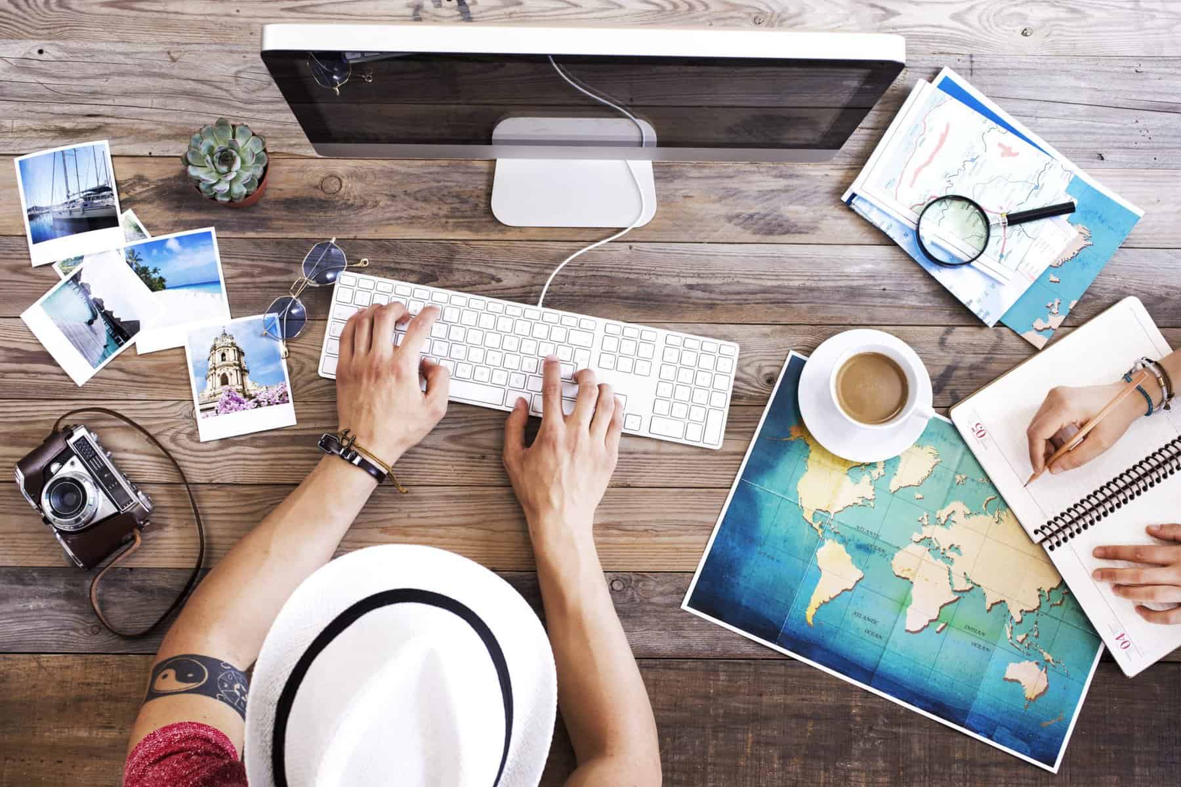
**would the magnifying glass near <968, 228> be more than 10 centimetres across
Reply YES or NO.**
NO

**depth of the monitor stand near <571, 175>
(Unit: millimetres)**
I'd say 893 millimetres.

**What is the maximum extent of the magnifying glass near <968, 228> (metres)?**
Approximately 0.176 metres.

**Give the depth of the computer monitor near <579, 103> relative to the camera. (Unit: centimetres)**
The computer monitor near <579, 103> sits about 71.8 centimetres away.

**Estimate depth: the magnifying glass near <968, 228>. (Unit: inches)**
Around 36.0 inches.

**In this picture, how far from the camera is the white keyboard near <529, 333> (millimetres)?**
881 millimetres or so.

